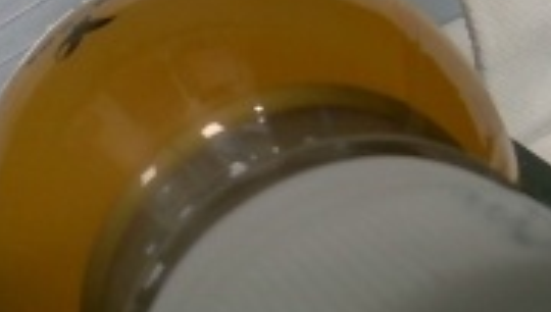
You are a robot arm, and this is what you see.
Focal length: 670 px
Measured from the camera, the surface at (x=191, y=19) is seventy-nine millimetres away.
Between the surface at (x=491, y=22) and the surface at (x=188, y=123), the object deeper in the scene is the surface at (x=491, y=22).
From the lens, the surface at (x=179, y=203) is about seventy millimetres away.
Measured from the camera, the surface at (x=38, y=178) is seventy-six millimetres away.
